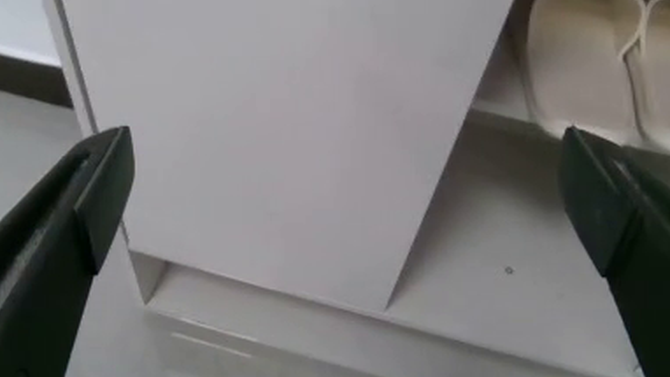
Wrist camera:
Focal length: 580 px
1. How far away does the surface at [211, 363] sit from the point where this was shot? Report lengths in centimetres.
Somewhere near 64.0cm.
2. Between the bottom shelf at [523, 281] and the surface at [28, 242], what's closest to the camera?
Closer: the surface at [28, 242]
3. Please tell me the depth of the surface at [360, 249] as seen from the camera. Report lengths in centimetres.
Approximately 46.9cm.
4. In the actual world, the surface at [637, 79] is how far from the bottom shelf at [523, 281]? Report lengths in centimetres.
Approximately 23.3cm.
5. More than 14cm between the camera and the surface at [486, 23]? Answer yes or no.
Yes
